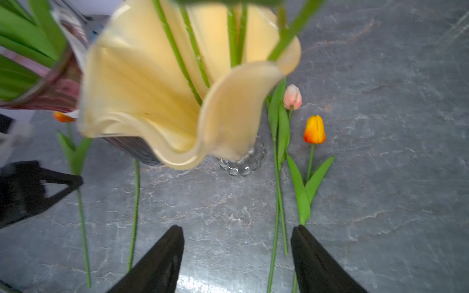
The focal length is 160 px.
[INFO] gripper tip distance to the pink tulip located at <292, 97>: 25.3 centimeters
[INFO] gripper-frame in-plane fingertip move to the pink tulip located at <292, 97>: right by 9.9 centimeters, then up by 2.4 centimeters
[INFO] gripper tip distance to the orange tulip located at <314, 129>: 22.2 centimeters
